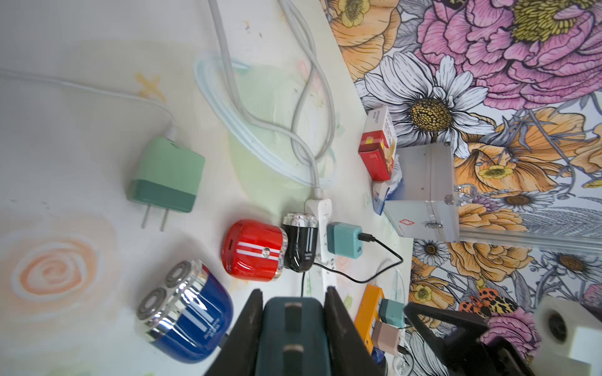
How wide do my fingers need to spread to hold the teal charger @ <345, 246>?
[a] 2.7 centimeters [b] 8.5 centimeters [c] 1.5 centimeters [d] 4.8 centimeters
d
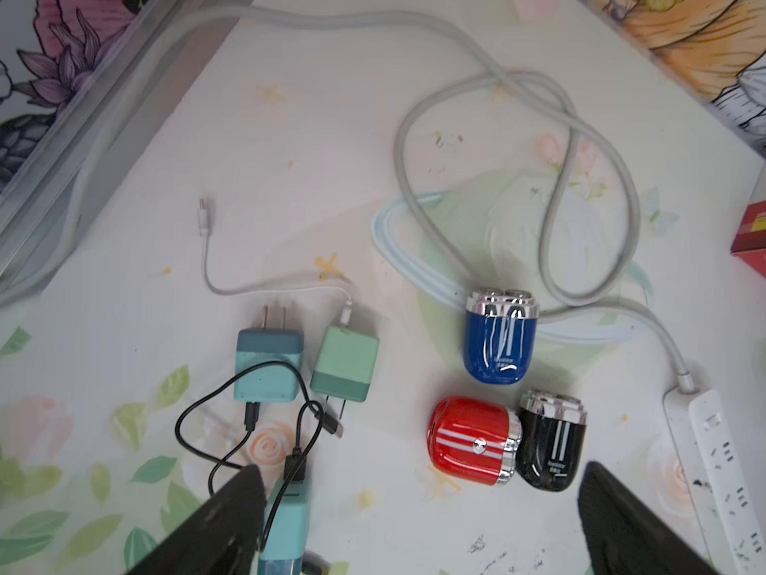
How wide do my fingers need to spread to hold the blue shaver @ <503, 314>?
[a] 5.3 centimeters [b] 3.2 centimeters
a
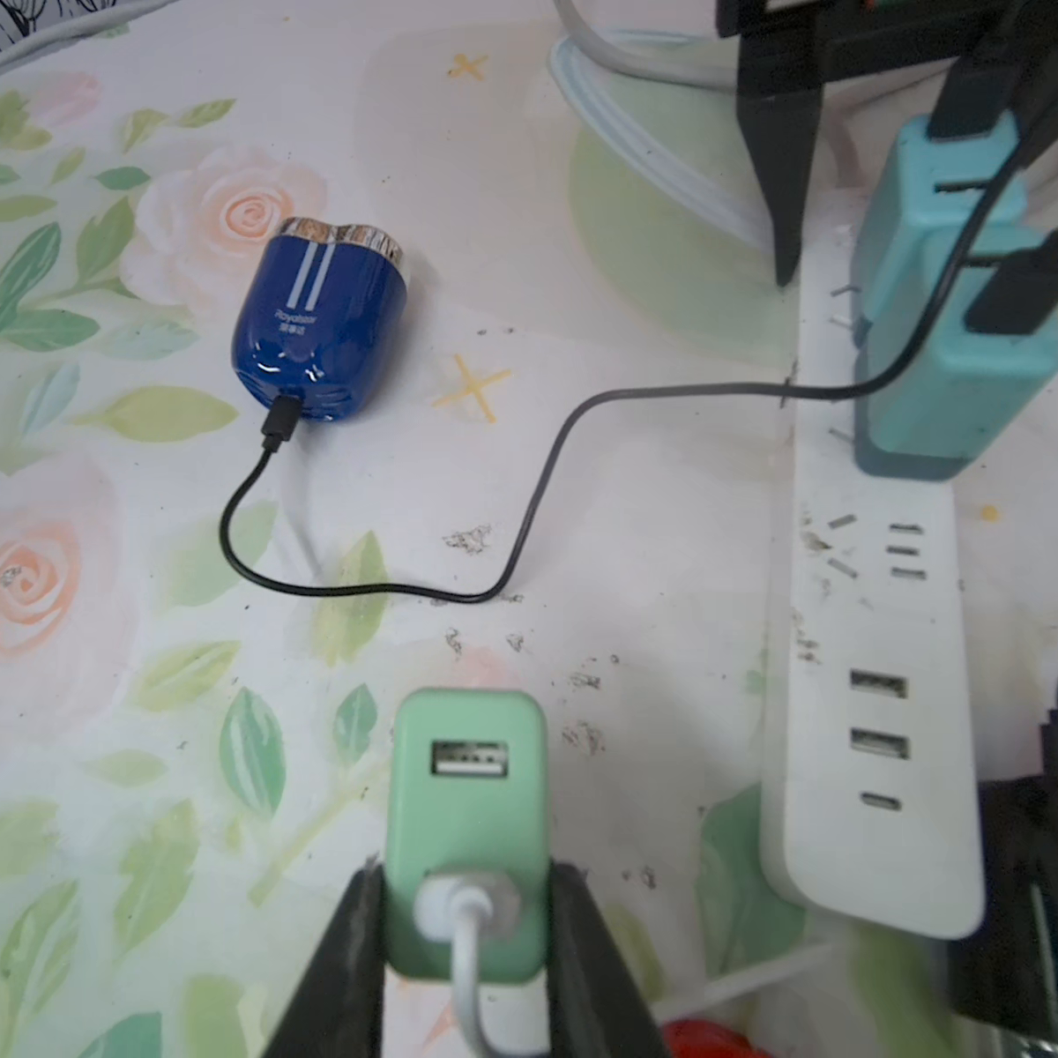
How wide do my fingers need to spread to hold the white power strip @ <869, 787>?
[a] 4.5 centimeters [b] 7.8 centimeters
a
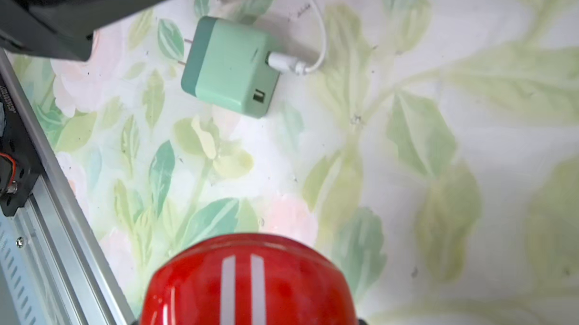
How wide do my fingers need to spread to hold the green plug block @ <229, 77>?
[a] 8.5 centimeters [b] 5.1 centimeters
b
